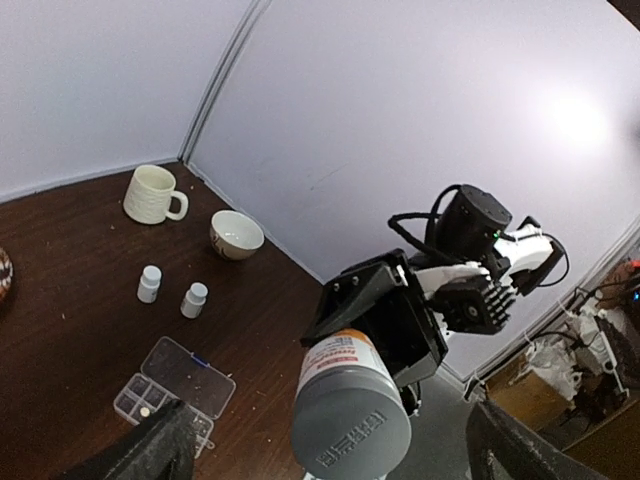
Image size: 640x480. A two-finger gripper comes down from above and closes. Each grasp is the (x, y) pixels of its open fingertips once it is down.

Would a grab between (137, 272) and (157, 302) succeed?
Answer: Yes

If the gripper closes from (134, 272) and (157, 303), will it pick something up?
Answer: Yes

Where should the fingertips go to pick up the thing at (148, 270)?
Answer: [[134, 281], [163, 290]]

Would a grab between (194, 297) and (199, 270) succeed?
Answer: No

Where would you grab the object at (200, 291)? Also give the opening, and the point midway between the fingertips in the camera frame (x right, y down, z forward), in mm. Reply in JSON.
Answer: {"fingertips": [[179, 295], [208, 308]], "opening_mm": 52, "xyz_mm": [-221, 85, 516]}

